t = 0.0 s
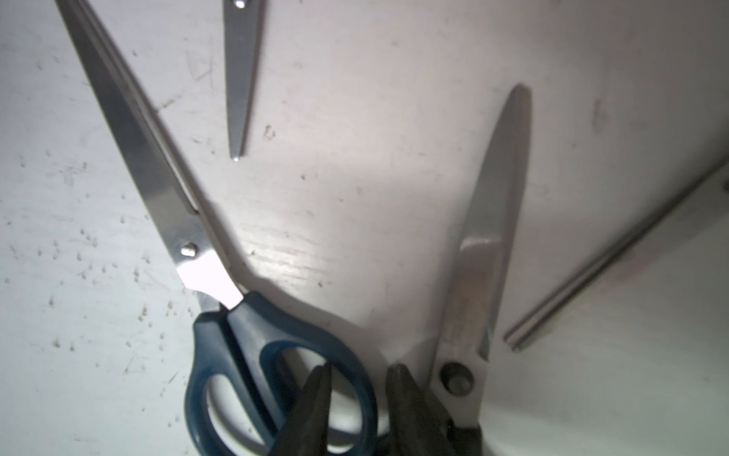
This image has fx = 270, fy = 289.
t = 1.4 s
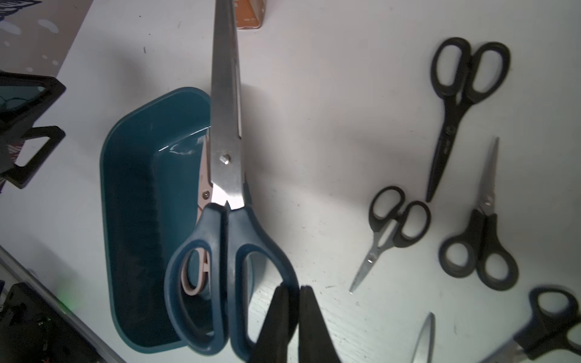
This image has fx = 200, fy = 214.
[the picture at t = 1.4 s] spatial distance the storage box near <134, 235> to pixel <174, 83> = 21.7 cm.
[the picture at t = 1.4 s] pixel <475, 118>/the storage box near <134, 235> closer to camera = Pixel <475, 118>.
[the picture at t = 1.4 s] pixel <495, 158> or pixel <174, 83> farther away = Pixel <174, 83>.
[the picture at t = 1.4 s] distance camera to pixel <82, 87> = 36.5 cm.
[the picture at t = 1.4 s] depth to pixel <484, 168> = 20.9 cm.
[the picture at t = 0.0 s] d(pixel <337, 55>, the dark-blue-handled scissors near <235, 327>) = 8.4 cm.
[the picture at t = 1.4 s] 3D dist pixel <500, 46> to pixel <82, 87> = 61.7 cm.
